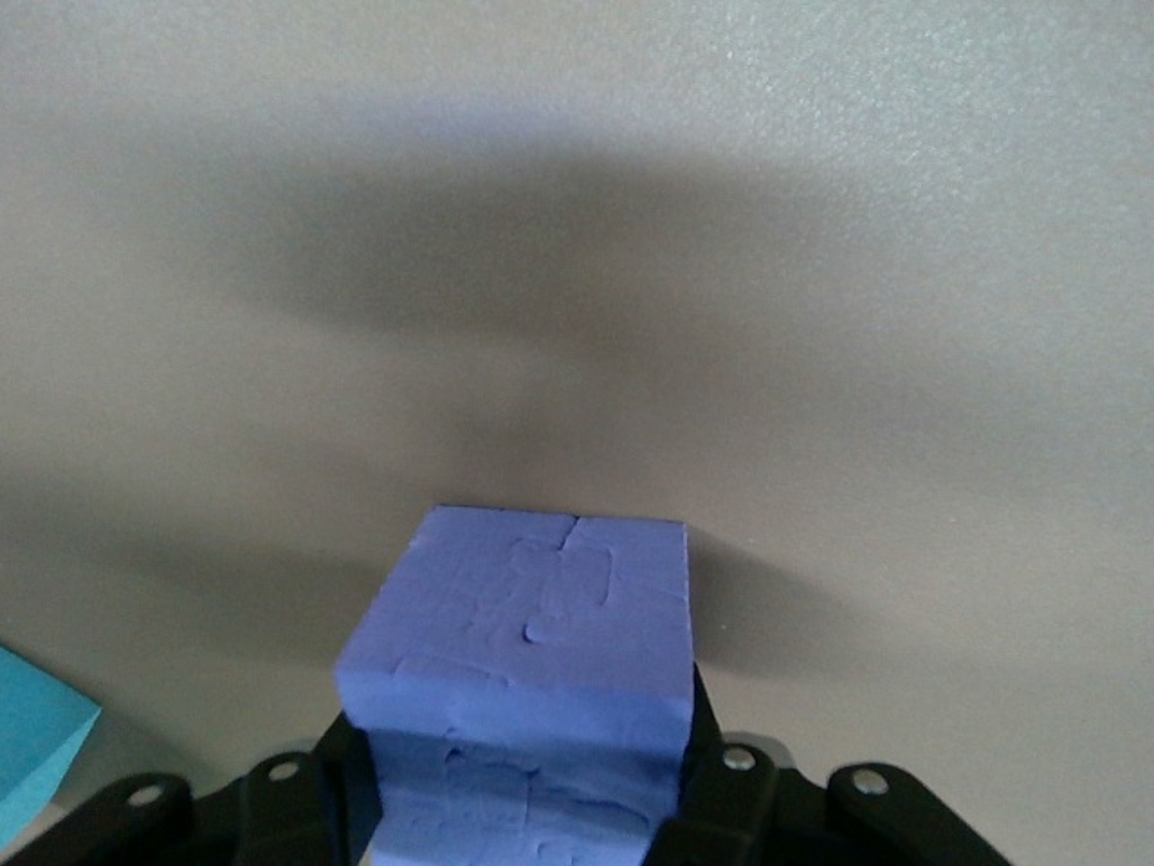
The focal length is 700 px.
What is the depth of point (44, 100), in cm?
14.7
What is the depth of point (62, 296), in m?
0.164
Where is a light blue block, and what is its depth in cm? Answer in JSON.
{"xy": [45, 717], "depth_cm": 20.8}
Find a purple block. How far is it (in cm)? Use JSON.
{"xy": [514, 672], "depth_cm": 11.8}
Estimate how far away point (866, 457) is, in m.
0.149
